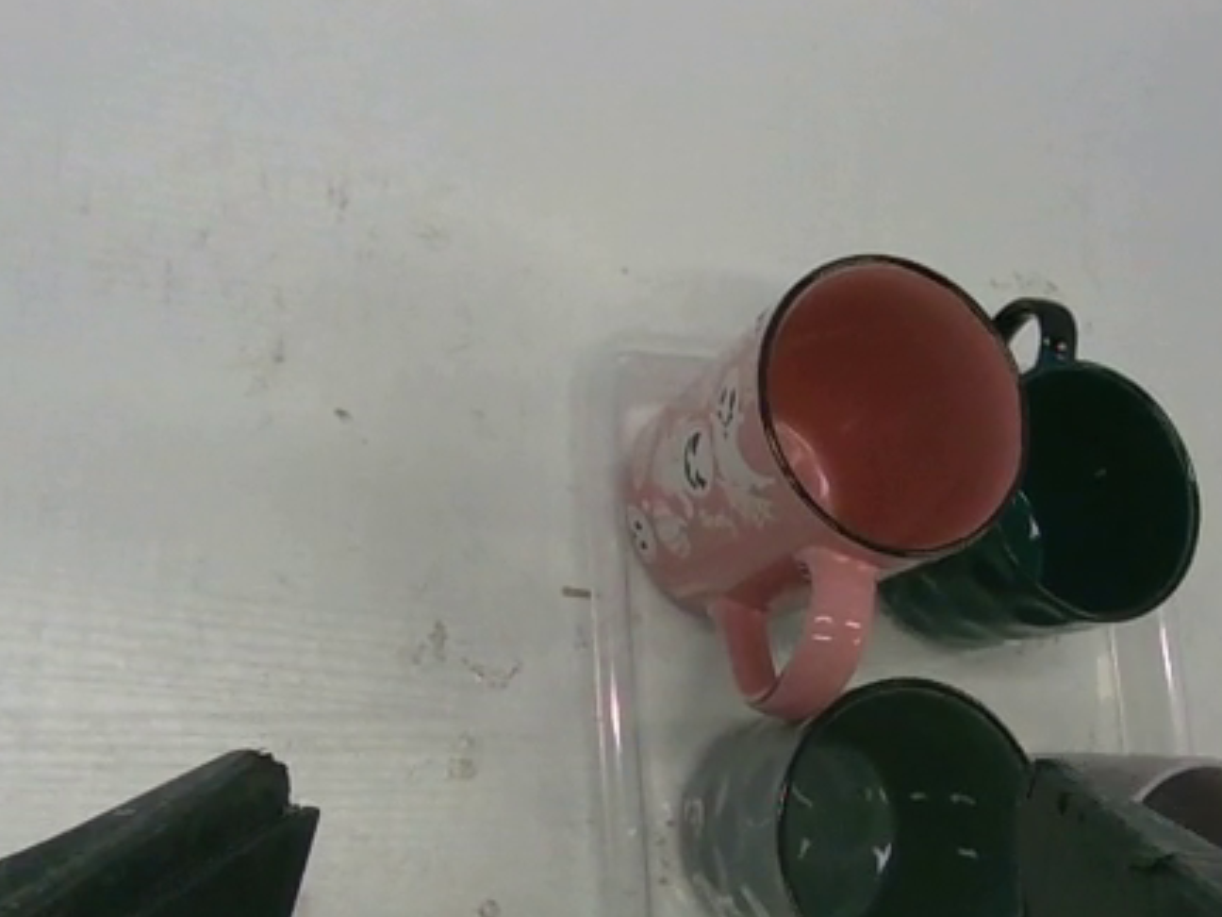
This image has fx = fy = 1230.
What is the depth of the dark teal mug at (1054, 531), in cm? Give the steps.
True size ≈ 9.8 cm
Endpoints: (1009, 640), (1121, 374)
Size in pixels = √((1121 - 1009)² + (640 - 374)²) = 289 px
Distance = focal length × true size / size in pixels = 1230 × 9.8 / 289 = 41.7 cm
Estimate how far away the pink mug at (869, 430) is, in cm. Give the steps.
True size ≈ 13.2 cm
Endpoints: (694, 606), (986, 314)
Size in pixels = √((986 - 694)² + (606 - 314)²) = 413 px
Distance = focal length × true size / size in pixels = 1230 × 13.2 / 413 = 39.3 cm
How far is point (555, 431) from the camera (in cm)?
42.8
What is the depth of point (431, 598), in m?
0.402
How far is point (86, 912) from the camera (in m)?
0.098
